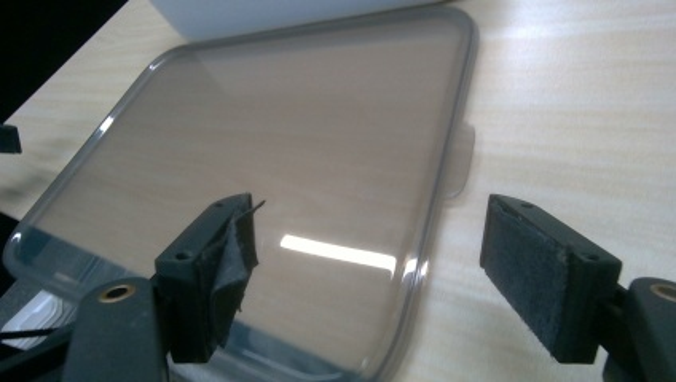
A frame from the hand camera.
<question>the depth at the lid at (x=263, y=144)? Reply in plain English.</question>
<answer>I'd say 23.9 cm.</answer>
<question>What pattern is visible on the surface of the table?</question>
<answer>The table has a pale wood-grain pattern.</answer>
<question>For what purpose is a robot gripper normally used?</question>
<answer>It is normally used to grasp and move objects.</answer>
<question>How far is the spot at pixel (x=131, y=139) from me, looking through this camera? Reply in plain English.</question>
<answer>About 30.7 cm.</answer>
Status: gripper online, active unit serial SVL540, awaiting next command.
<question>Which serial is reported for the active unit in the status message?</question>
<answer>The reported serial is SVL540.</answer>
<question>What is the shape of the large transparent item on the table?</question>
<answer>Rectangular with rounded corners</answer>
